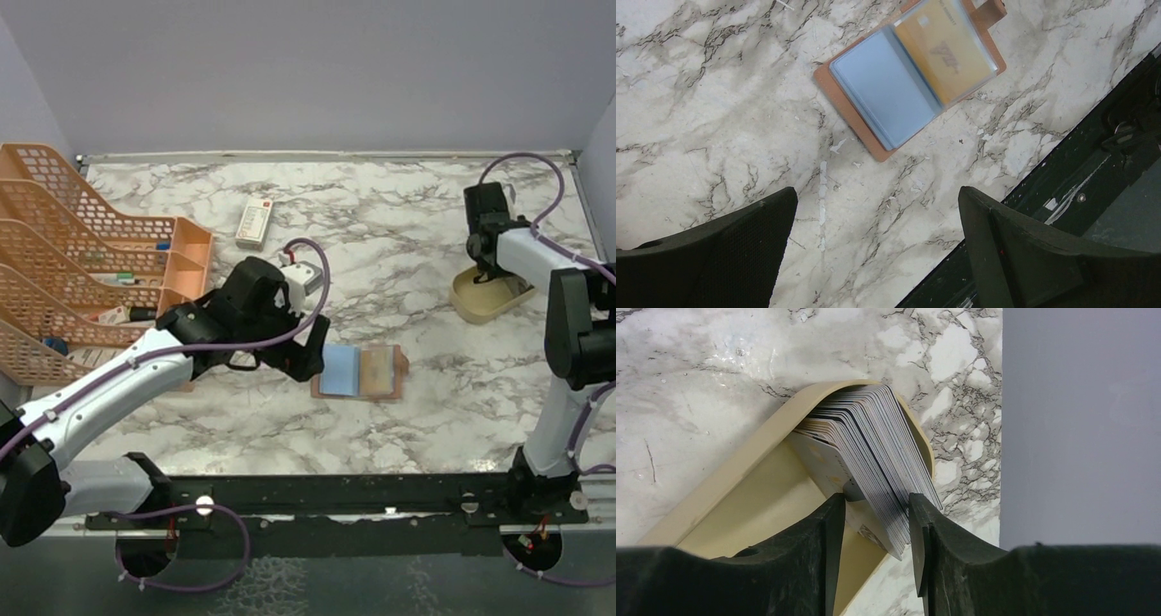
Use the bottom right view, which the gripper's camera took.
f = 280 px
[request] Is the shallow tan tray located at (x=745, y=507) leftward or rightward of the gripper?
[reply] Left
